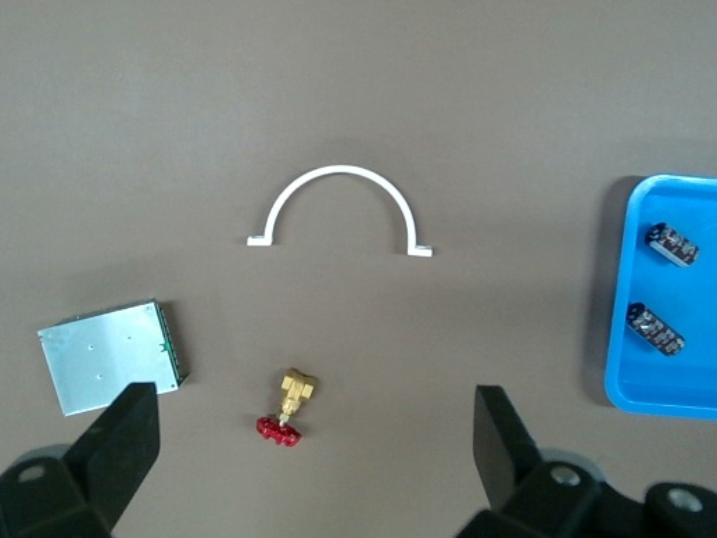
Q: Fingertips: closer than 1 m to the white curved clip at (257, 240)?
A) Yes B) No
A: A
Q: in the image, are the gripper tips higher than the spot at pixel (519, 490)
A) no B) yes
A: B
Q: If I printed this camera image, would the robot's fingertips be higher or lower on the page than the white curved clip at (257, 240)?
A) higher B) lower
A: B
